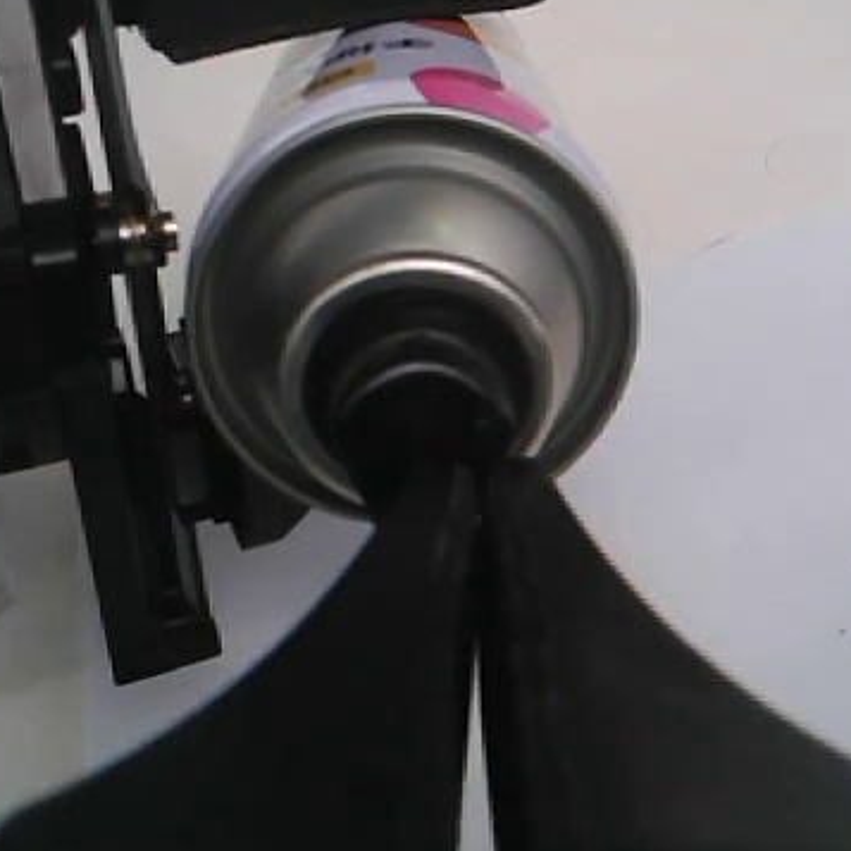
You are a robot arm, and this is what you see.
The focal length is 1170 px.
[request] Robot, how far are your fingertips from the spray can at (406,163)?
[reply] 54mm.
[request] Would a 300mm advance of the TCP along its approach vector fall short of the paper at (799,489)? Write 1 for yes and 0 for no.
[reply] 0
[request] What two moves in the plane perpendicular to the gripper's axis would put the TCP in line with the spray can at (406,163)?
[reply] Left 8mm, up 36mm.
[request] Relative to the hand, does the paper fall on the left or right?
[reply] Right.
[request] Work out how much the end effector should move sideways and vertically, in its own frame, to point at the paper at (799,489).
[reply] Right 82mm, down 74mm.
